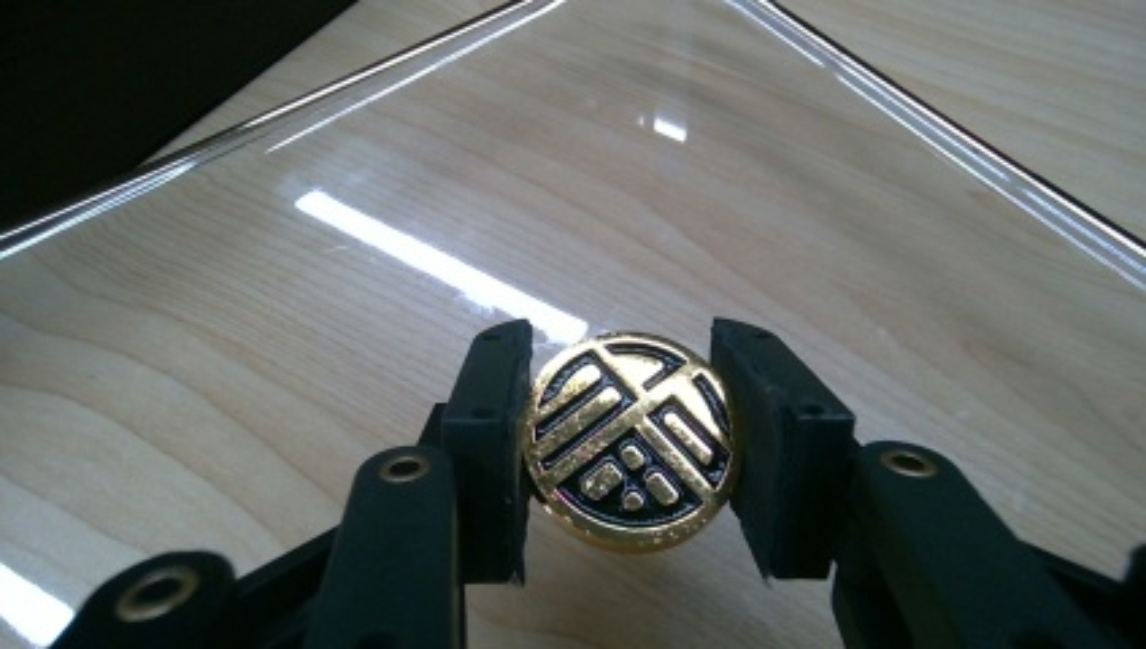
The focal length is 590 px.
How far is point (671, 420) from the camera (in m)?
0.09
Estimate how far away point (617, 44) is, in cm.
20.8
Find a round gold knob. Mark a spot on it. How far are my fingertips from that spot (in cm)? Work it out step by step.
Where the fingertips would meet: at (618, 358), depth ≈ 11.2 cm
Round gold knob: at (625, 423), depth ≈ 8.5 cm
Forward = object depth - fingertip depth = 8.5 - 11.2 = -2.7 cm
Right of the fingertips ≈ -0.1 cm
Down from the fingertips ≈ 0.8 cm
Straight-line distance = √(forward² + right² + down²) = √((-2.7)² + (-0.1)² + 0.8²) = 2.8 cm
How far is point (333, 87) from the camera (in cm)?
19.1
